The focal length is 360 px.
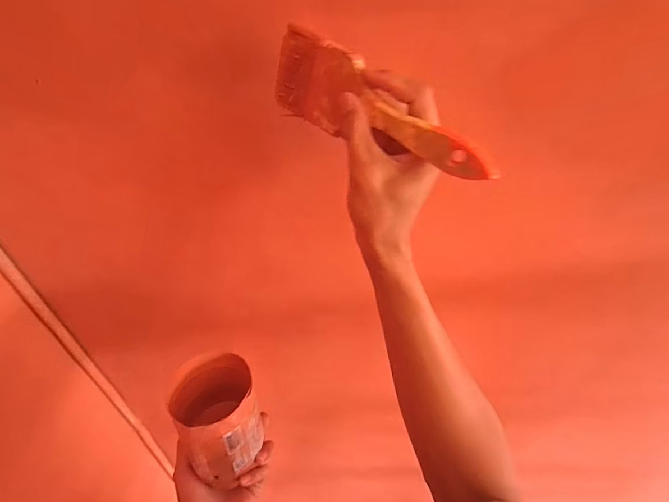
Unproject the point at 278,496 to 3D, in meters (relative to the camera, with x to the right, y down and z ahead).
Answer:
(-0.204, 0.890, 1.309)

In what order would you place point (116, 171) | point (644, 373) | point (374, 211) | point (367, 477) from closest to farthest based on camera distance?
point (374, 211)
point (116, 171)
point (644, 373)
point (367, 477)

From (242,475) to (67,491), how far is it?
1.849 feet

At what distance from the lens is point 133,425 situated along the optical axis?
82.4 centimetres

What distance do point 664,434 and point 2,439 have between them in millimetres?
1437

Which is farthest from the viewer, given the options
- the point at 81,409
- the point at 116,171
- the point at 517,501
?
the point at 81,409

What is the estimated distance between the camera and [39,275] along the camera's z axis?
562 mm

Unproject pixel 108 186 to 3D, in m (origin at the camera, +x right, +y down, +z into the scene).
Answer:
(-0.306, -0.088, 0.490)

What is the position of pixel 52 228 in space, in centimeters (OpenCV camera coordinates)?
(-40.4, -3.3, 51.7)

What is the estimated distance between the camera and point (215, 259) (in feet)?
1.760

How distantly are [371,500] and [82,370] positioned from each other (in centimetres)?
109.4

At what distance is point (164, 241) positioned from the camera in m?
0.530

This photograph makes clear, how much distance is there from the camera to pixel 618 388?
3.430 ft

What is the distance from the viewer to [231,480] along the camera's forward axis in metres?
0.393

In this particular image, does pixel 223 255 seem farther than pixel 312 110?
Yes

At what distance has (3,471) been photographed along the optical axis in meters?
0.596

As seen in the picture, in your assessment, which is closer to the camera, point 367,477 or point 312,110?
point 312,110

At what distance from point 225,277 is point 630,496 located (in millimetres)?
1271

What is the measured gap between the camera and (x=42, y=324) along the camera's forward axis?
60.6 cm

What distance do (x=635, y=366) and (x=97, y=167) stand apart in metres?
1.334

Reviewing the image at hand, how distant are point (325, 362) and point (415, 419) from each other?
1132 mm

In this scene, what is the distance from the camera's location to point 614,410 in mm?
1051

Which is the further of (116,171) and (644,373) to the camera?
(644,373)
